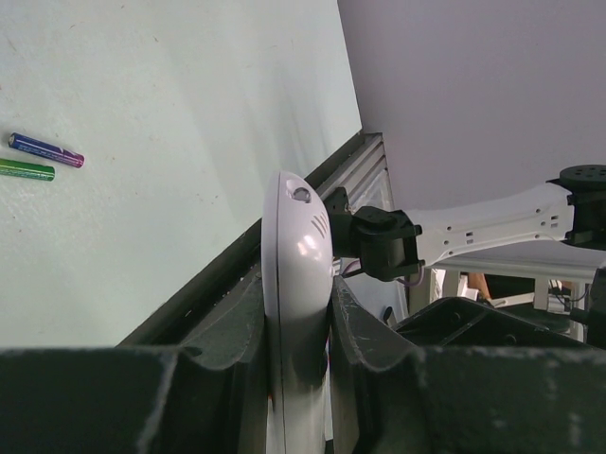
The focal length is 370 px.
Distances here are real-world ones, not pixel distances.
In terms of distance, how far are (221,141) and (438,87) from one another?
45.4 cm

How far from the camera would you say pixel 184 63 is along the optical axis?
1.139 feet

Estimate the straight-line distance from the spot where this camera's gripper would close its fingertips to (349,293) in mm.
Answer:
28

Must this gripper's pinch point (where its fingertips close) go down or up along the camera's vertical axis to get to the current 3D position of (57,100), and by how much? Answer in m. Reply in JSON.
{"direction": "up", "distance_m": 0.108}

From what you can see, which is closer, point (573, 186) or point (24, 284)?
point (24, 284)

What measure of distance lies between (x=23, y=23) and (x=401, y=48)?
577mm

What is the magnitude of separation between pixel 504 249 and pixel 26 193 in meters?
0.784

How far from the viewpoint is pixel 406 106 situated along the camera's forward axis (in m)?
0.704

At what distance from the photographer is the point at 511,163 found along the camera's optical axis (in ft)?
2.194

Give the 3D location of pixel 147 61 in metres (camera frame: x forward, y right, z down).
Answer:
(0.315, -0.137, -0.144)

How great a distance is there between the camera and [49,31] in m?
0.252

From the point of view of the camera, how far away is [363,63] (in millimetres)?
698

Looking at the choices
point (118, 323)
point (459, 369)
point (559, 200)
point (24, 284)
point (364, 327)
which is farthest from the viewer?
point (559, 200)

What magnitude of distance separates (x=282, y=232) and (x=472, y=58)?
0.653 meters

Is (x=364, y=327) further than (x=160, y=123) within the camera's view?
No

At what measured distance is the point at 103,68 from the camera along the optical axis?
284 millimetres

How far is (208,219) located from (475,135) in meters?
0.529

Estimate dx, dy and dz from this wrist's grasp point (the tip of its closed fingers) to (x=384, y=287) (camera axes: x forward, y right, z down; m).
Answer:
(0.654, 0.172, 0.106)

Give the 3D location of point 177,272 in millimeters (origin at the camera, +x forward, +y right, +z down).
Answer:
(350, -122, 41)

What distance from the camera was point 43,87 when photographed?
0.249 metres

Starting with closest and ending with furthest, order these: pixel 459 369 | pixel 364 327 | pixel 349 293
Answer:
pixel 459 369, pixel 364 327, pixel 349 293

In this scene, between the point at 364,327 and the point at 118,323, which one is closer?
the point at 364,327

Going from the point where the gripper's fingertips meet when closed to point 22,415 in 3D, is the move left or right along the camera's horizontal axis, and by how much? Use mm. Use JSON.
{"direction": "left", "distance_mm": 22}

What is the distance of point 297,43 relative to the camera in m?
0.507

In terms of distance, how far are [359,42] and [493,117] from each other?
27.8 cm

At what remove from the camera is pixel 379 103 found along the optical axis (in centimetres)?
72.5

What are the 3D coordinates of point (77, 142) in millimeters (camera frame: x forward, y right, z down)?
(269, -168, -64)
